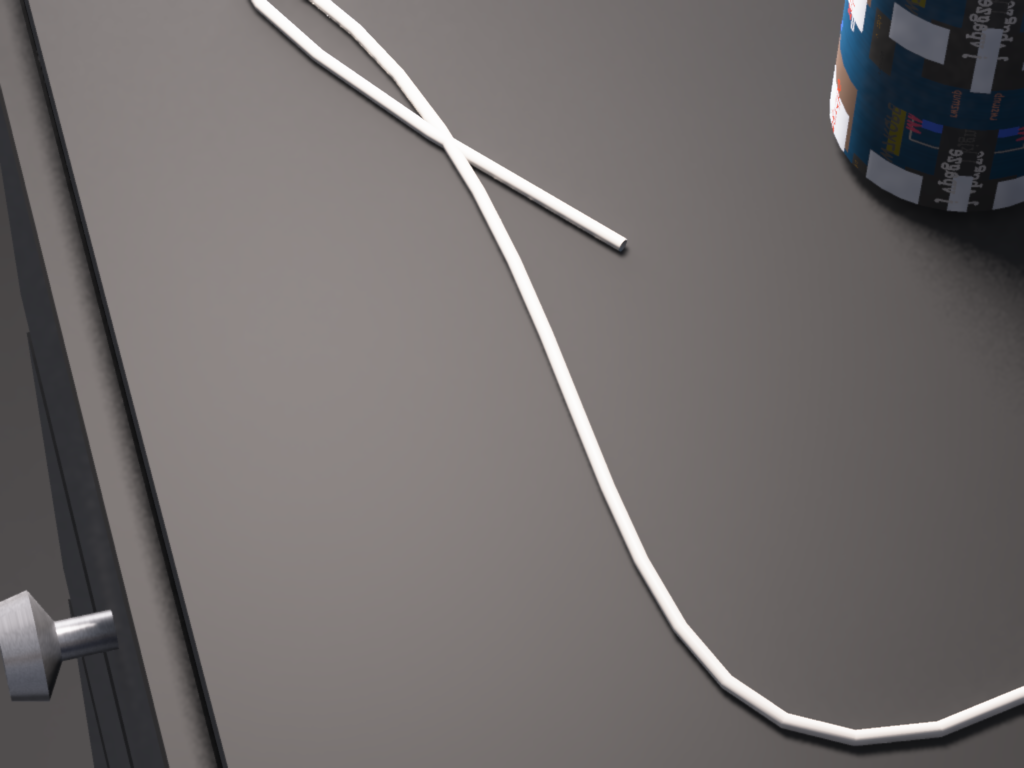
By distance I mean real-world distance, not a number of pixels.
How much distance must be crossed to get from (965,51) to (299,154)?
0.545 ft

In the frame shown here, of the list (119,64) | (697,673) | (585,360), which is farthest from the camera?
(119,64)

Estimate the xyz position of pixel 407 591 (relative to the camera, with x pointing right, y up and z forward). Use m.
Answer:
(-0.023, -0.046, 0.715)

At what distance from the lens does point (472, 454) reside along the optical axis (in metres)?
0.739

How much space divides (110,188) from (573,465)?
13.8 centimetres

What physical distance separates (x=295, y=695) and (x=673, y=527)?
0.310 ft

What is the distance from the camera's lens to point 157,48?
814 millimetres

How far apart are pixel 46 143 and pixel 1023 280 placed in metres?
0.244

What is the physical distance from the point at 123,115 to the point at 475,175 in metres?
0.089

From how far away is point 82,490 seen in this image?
81.6 cm

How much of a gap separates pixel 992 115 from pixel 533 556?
149 millimetres

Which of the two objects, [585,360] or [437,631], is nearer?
[437,631]

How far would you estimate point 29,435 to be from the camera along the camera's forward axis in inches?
57.36

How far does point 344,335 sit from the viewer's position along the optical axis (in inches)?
29.88

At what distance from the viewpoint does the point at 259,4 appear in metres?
0.819

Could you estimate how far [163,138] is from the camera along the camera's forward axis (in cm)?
79.5

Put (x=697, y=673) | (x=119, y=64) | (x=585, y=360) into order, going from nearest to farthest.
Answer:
1. (x=697, y=673)
2. (x=585, y=360)
3. (x=119, y=64)

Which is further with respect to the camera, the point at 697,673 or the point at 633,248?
the point at 633,248

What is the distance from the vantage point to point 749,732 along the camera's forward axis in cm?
69.5

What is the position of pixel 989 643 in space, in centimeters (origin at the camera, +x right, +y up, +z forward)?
(10.4, -5.7, 71.0)

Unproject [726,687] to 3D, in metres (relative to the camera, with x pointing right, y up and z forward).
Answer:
(0.046, -0.065, 0.699)

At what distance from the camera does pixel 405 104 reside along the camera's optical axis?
0.804 m
